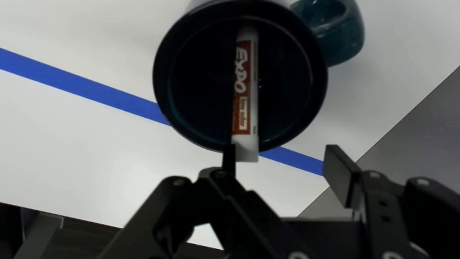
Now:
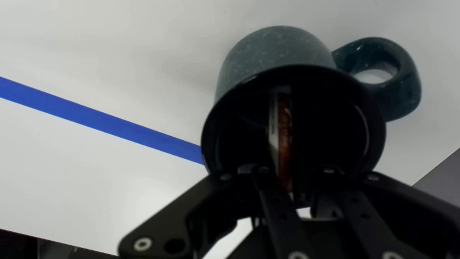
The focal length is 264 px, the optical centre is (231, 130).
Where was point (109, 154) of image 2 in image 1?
[99, 122]
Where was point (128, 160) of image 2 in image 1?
[117, 127]
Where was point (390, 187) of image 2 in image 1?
on the gripper
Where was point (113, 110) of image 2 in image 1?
[98, 78]
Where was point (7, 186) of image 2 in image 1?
out of view
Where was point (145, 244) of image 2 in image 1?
on the gripper
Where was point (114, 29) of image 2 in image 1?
out of view
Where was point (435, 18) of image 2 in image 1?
out of view
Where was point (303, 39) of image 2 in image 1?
out of view
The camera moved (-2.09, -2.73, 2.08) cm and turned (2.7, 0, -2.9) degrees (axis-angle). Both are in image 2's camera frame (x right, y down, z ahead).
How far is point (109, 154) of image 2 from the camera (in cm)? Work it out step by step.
Same point in image 1: (99, 122)
Lens distortion: small
Without the rotation = (99, 122) rotated by (-2.7, 0, 2.9) degrees = (99, 128)
Disparity in y = 128 - 154 = -26 px
Pixels from centre = 128 - 130 = -2 px
Depth = (focal length * move down - pixels from centre * move ahead) / disparity = (264 * (-2.73) - (-2) * 2.08) / (-26) = (-720.72 - (-4.16)) / (-26) = -716.56 / (-26) = 27.6 cm
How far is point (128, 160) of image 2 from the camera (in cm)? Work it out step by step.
Same point in image 1: (117, 127)
Lens distortion: small
Without the rotation = (117, 127) rotated by (-2.7, 0, 2.9) degrees = (117, 134)
Disparity in y = 134 - 160 = -26 px
Pixels from centre = 134 - 130 = 4 px
Depth = (focal length * move down - pixels from centre * move ahead) / disparity = (264 * (-2.73) - 4 * 2.08) / (-26) = (-720.72 - 8.32) / (-26) = -729.04 / (-26) = 28.0 cm
